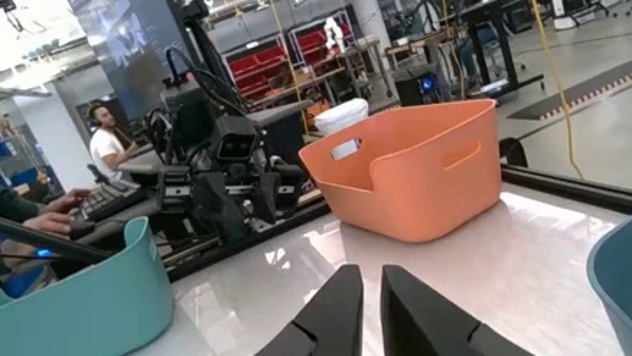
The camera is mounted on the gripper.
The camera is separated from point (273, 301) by 52 centimeters.
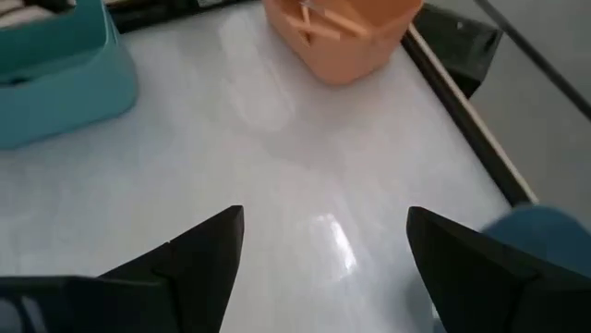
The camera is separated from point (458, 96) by 49 centimeters.
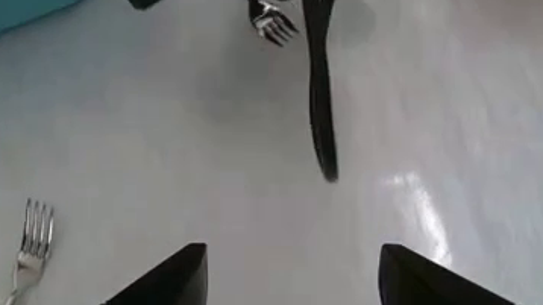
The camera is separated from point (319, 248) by 33 centimeters.
